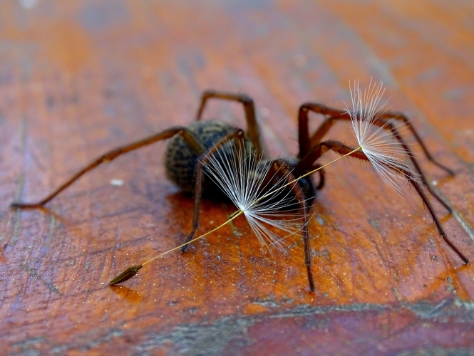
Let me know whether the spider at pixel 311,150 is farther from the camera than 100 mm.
nope
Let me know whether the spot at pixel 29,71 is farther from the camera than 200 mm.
nope
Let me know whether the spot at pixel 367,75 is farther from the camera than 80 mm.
yep
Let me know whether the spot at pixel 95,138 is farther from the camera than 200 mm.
nope
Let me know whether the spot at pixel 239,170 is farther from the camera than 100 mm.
nope
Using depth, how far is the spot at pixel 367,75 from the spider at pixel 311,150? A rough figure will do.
1 in
